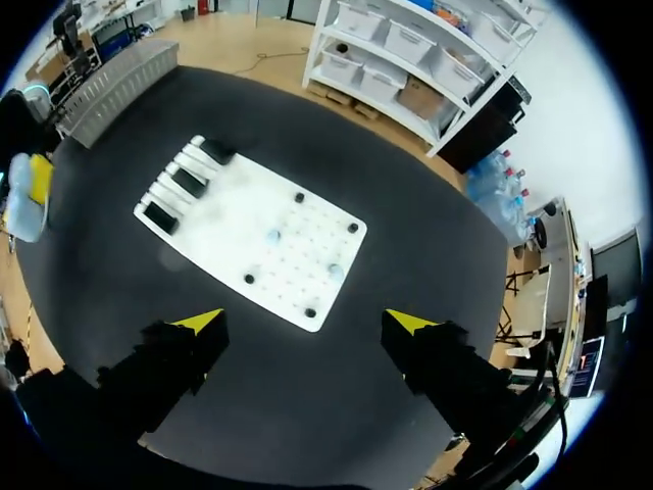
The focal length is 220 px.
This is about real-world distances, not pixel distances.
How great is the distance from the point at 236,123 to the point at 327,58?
1.36 metres

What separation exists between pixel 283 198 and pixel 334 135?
0.15m

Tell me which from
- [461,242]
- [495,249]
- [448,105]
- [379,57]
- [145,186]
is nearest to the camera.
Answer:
[145,186]

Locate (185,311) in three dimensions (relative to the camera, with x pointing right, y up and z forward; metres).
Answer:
(-0.156, -0.090, 0.219)

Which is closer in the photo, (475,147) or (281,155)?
(281,155)

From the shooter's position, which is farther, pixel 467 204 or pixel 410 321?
pixel 467 204

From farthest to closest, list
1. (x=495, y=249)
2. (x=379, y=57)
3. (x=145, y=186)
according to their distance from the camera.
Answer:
(x=379, y=57), (x=495, y=249), (x=145, y=186)

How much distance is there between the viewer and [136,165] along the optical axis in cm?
25.1

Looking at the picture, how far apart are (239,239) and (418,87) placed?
1.62 m

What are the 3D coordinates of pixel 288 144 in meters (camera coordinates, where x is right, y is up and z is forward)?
(-0.039, 0.145, 0.311)

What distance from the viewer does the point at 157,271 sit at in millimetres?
223

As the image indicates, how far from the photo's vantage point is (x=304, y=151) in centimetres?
31.3

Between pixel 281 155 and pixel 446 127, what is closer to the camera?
pixel 281 155

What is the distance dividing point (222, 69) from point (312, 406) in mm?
2214

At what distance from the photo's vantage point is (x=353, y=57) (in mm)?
1073

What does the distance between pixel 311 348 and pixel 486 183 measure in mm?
1684

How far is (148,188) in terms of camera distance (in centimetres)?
24.7

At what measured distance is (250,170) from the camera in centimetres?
28.0

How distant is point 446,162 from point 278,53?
1.91 meters

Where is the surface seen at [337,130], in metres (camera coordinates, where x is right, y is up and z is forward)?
(0.042, 0.187, 0.341)

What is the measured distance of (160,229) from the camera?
0.768 feet

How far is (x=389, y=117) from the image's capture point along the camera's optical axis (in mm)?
1500

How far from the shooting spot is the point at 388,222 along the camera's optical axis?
1.003 ft
